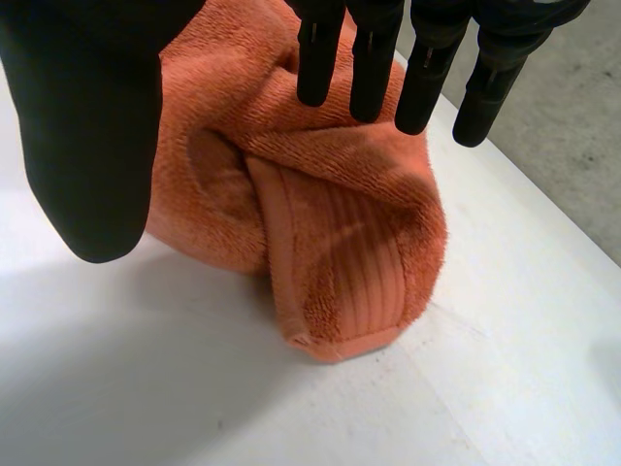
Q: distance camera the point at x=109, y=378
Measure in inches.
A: Its depth is about 4.4 in.
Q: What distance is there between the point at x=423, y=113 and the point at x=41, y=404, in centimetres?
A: I get 14.5 cm.
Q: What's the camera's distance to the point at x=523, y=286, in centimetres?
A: It's about 31.3 cm away.
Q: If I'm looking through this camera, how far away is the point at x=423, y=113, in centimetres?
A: Roughly 13.5 cm from the viewpoint.
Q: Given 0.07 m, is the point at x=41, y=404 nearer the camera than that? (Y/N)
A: N
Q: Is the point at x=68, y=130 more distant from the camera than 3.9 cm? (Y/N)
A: Y
